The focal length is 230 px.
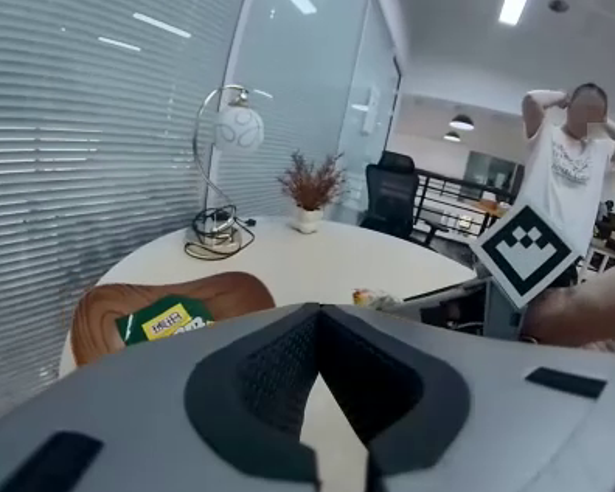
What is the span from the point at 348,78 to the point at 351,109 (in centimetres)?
27.1

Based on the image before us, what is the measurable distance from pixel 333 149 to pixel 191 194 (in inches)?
43.49

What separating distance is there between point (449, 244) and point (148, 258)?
11.757 feet

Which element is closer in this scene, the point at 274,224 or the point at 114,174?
the point at 114,174

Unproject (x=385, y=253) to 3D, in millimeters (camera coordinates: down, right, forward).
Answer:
(30, 247, 730)

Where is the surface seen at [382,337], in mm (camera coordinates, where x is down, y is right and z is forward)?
(32, 25, 78)

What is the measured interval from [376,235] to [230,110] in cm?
66.3

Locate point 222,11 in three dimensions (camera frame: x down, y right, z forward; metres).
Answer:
(-0.689, -0.273, 0.464)

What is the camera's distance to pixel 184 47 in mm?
451

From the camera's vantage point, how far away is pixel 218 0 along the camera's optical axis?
1.412 feet

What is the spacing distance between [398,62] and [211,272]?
10.318ft

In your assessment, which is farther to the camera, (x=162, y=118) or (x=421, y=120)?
(x=421, y=120)

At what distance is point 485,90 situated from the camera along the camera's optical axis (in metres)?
2.242

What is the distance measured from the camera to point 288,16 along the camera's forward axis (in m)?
0.654

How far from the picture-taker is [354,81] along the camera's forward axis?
1.414m

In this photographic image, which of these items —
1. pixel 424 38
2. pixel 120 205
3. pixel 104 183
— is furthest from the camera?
pixel 424 38

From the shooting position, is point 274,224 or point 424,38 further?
point 424,38

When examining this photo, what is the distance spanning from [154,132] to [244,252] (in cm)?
41.0

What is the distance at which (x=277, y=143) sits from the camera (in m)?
0.982

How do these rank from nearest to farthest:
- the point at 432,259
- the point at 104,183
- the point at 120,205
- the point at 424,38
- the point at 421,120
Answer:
the point at 104,183, the point at 120,205, the point at 432,259, the point at 424,38, the point at 421,120

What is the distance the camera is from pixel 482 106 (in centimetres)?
236.5

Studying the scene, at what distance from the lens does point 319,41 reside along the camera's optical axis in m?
0.887

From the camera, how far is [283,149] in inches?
40.84
